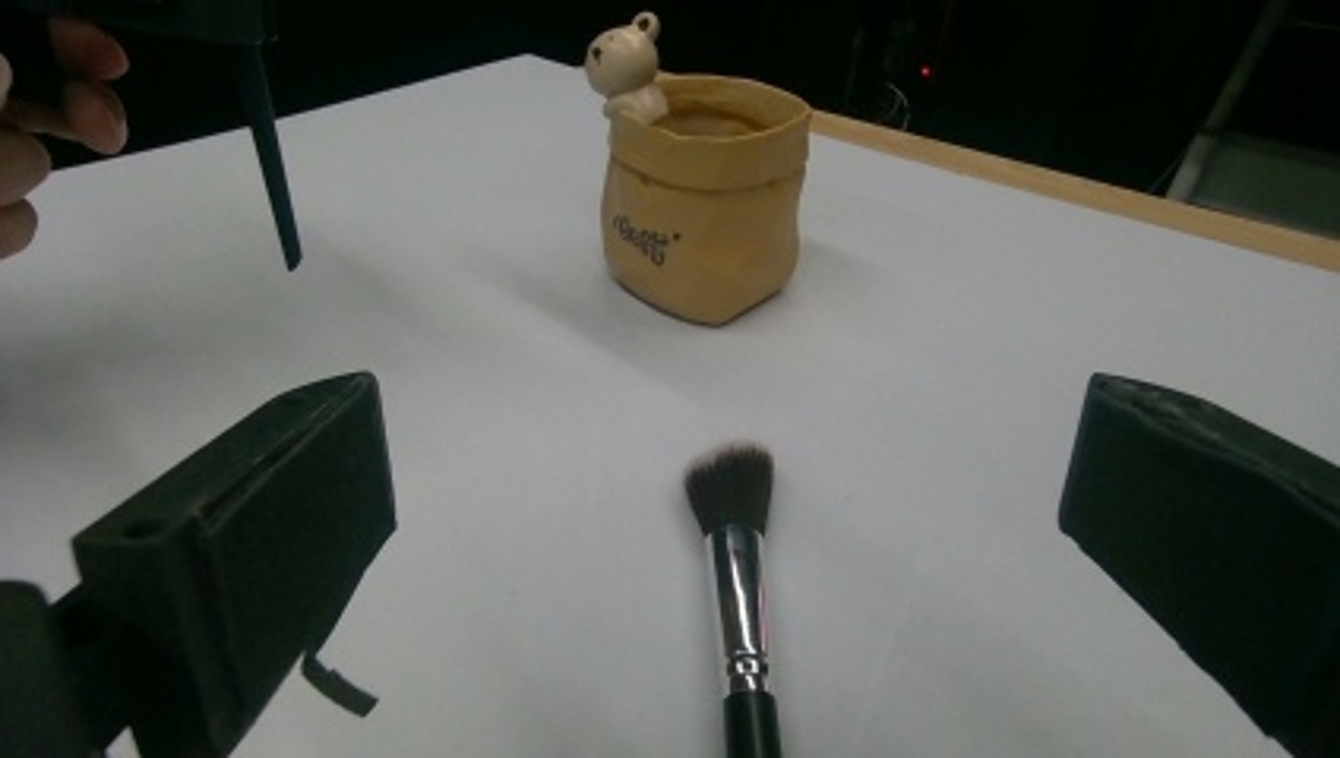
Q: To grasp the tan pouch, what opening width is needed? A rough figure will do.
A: roughly 3 in
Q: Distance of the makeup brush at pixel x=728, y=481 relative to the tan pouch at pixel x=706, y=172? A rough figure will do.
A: roughly 4 in
